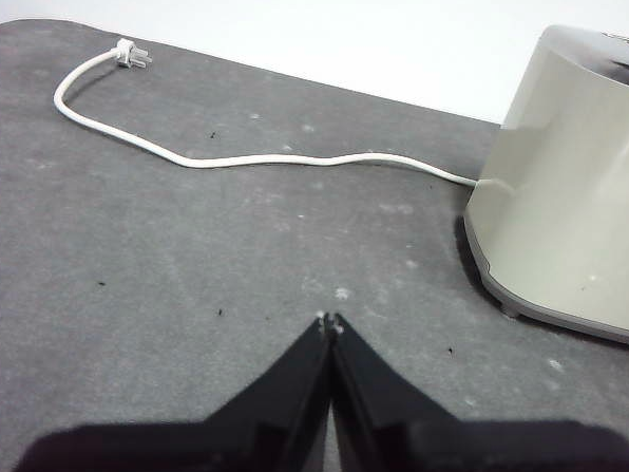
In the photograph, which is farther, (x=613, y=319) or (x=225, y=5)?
(x=225, y=5)

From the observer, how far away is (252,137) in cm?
52.9

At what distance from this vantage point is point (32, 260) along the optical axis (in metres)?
0.314

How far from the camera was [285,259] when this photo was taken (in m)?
0.361

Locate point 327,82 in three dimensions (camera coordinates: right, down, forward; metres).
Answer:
(0.021, -0.243, 0.758)

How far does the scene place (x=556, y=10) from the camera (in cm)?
66.0

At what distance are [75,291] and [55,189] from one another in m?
0.123

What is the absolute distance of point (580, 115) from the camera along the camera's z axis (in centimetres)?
27.1

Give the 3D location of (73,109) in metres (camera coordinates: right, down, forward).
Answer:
(-0.248, -0.131, 0.505)

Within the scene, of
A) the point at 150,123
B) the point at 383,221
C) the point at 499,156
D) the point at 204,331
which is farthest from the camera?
the point at 150,123

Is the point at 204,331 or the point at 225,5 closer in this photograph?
the point at 204,331

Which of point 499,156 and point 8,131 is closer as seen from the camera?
point 499,156

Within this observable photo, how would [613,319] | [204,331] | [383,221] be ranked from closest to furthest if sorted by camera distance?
[204,331]
[613,319]
[383,221]

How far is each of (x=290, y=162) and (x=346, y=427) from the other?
1.360ft

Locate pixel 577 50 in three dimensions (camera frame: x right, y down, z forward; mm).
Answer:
(159, -112, 285)

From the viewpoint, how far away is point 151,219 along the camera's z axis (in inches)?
14.67

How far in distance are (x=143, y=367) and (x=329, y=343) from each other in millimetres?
185

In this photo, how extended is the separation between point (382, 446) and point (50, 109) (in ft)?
1.753

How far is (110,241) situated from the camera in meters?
0.343

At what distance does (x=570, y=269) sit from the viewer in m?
0.306

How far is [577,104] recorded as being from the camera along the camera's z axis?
273 mm

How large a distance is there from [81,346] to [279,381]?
0.214m

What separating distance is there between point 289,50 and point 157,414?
0.622 meters
